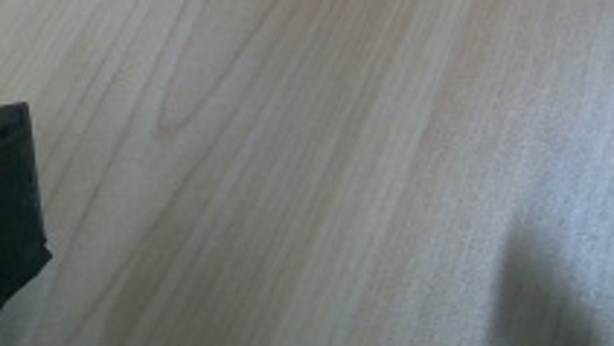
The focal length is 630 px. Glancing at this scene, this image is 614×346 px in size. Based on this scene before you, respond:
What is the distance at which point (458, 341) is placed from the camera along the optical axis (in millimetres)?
110

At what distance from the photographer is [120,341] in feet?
0.36

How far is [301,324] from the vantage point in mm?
111

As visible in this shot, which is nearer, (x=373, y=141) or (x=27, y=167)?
(x=27, y=167)

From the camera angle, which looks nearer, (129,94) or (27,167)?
(27,167)

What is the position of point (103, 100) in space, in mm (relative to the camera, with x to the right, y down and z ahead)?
(-41, -15, 125)

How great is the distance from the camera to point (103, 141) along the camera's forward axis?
0.400ft

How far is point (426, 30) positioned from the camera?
0.427 feet

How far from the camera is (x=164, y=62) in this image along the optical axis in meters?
0.13

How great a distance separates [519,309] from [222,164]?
0.192 ft

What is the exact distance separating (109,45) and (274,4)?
36 millimetres

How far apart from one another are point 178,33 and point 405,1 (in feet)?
0.16

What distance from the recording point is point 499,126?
0.403ft

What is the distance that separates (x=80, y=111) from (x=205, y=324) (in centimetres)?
4.9

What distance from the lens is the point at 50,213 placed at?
11.7 cm

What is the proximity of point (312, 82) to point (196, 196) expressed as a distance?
32 millimetres

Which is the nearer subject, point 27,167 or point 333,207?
point 27,167

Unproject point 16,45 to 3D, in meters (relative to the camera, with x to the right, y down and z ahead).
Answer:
(-0.062, -0.027, 0.130)

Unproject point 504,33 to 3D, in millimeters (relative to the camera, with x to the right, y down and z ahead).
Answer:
(41, -29, 130)

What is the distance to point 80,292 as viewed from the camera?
0.369ft

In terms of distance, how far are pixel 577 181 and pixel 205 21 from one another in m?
0.08
